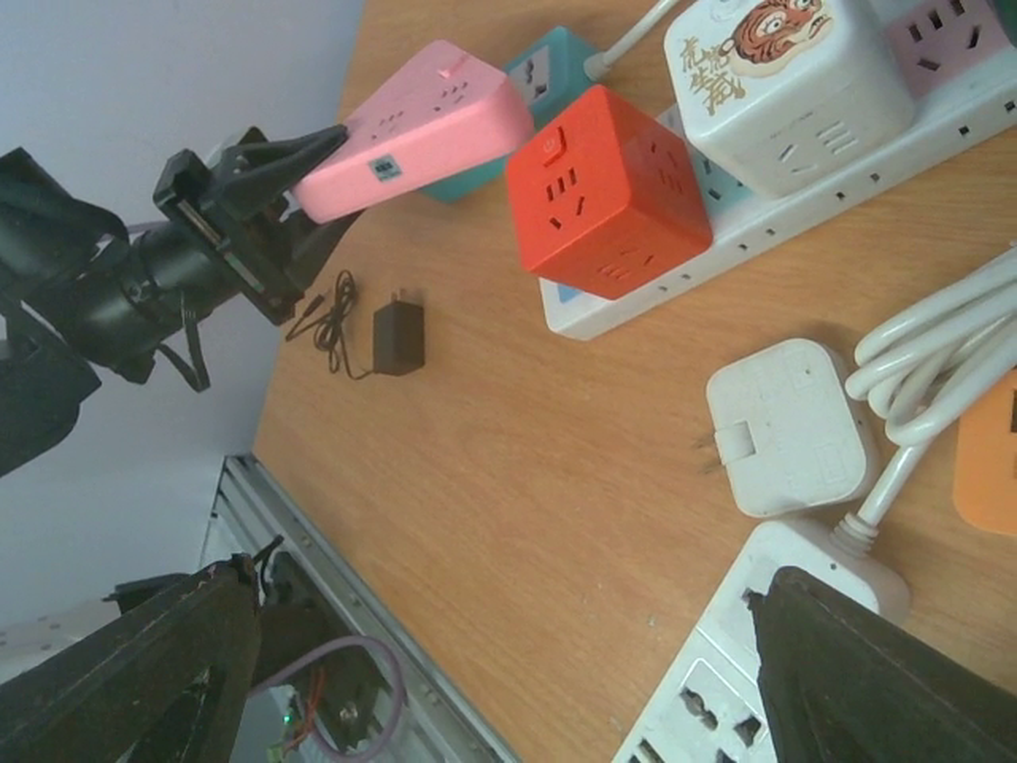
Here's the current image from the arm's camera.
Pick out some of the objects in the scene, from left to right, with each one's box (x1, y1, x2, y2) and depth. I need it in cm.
black power adapter: [372, 297, 426, 377], 46.2 cm
teal power strip: [423, 25, 597, 203], 35.8 cm
orange plastic object: [507, 86, 712, 299], 23.3 cm
long white power strip: [540, 0, 1017, 340], 20.0 cm
white power strip: [613, 520, 909, 763], 23.5 cm
white cube power outlet: [664, 0, 915, 197], 18.8 cm
white square plug adapter: [707, 339, 880, 518], 24.1 cm
coiled white cable: [833, 243, 1017, 555], 20.2 cm
orange plastic object: [953, 369, 1017, 536], 18.2 cm

